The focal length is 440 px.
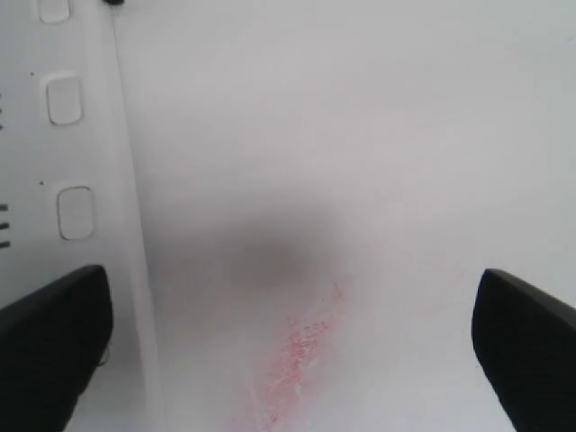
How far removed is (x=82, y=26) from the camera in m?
0.171

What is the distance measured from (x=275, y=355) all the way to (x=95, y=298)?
8.5cm

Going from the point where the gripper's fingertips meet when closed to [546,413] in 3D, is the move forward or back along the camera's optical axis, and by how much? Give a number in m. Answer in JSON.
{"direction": "back", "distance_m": 0.029}

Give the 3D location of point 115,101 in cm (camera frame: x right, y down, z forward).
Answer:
(-6.6, -3.7, 17.3)

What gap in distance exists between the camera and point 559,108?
0.207 metres

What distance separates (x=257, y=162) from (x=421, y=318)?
0.094 meters

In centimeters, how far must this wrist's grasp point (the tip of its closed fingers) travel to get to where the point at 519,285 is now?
5.7

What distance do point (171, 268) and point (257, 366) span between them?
0.170 feet

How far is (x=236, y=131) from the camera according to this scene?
195 millimetres

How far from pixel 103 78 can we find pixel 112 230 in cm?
5.9

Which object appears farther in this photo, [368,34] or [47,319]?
[368,34]

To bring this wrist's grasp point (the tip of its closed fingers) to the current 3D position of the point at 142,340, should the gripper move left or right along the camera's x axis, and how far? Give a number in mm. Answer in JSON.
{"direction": "left", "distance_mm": 50}

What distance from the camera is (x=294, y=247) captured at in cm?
18.6

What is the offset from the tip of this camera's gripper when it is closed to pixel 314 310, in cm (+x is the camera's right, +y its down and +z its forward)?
(1.0, 1.2, 6.0)

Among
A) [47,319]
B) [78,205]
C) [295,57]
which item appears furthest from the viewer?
[295,57]

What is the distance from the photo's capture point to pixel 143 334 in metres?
0.153

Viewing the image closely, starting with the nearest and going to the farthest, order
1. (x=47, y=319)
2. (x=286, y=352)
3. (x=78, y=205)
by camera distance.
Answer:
1. (x=47, y=319)
2. (x=78, y=205)
3. (x=286, y=352)

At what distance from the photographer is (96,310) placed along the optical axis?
0.113 m

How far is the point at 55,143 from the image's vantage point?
15.9cm

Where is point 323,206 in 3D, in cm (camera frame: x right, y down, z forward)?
(1.6, 0.4, 19.0)

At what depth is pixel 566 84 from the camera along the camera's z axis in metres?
0.210

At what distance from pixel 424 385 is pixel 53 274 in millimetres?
143

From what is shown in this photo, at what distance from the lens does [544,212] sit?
195mm

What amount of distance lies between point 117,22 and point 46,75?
2.04 inches

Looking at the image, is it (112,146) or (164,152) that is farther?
(164,152)

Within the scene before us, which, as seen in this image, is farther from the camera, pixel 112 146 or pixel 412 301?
pixel 412 301

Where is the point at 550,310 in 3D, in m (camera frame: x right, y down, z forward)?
(0.055, 0.023, 0.093)
